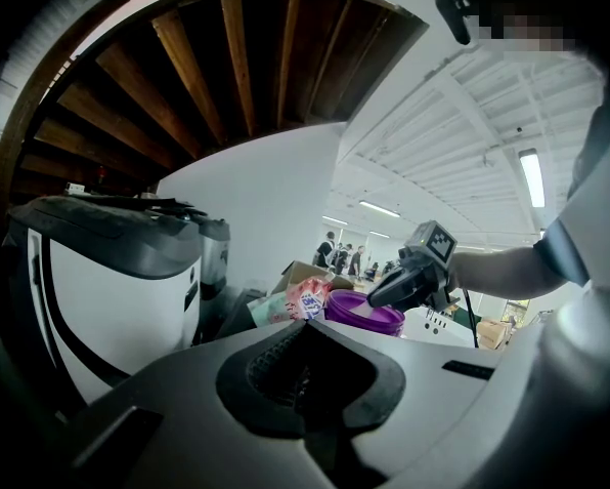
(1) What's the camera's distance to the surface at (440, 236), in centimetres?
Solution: About 22.1 centimetres from the camera.
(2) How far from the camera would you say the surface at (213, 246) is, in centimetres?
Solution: About 89.7 centimetres.
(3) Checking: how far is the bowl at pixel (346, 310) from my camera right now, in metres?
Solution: Estimated at 0.257 metres.
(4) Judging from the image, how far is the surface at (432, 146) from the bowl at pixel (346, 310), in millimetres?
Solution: They're about 2308 millimetres apart.
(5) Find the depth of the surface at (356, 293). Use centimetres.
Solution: Roughly 38.7 centimetres.
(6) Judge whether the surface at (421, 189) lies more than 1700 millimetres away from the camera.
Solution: Yes.
